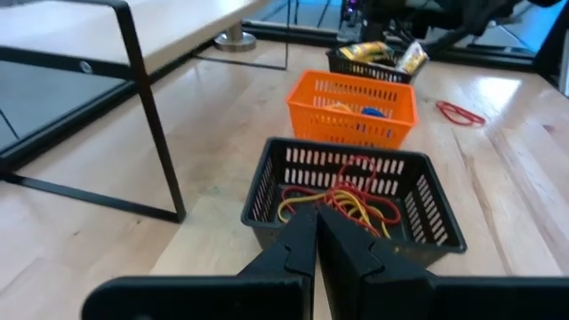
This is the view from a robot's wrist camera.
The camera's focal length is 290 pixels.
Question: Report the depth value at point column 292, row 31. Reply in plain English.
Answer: Point column 292, row 31 appears at a camera distance of 76.4 centimeters.

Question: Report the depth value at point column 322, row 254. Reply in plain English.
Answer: Point column 322, row 254 appears at a camera distance of 8.8 centimeters.

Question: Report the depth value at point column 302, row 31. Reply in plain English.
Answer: Point column 302, row 31 appears at a camera distance of 77.0 centimeters.

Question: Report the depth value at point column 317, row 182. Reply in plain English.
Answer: Point column 317, row 182 appears at a camera distance of 31.0 centimeters.

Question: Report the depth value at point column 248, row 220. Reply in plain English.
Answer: Point column 248, row 220 appears at a camera distance of 21.2 centimeters.

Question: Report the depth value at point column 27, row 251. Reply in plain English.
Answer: Point column 27, row 251 appears at a camera distance of 24.5 centimeters.

